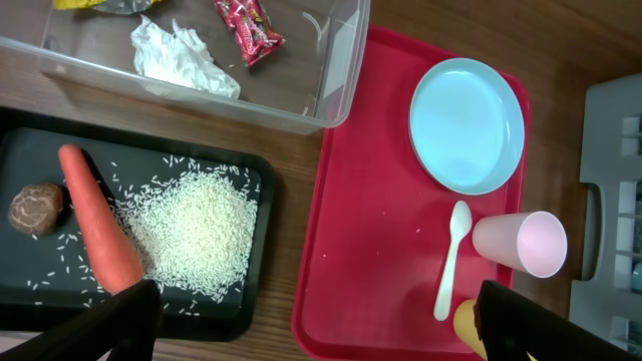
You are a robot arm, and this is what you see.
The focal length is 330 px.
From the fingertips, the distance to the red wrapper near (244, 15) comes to 343mm.
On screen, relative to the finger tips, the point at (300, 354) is lower.
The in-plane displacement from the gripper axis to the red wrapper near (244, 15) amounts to 84mm left and 79mm up.
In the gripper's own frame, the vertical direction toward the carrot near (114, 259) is down.
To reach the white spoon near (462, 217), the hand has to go right.
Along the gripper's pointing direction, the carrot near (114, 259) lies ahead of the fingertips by 161mm.
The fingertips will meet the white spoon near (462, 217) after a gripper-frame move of 190mm right, 163mm down and 301mm forward.
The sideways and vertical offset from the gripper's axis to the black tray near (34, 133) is 278mm left and 23mm down.
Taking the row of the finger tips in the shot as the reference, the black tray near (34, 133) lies above it.
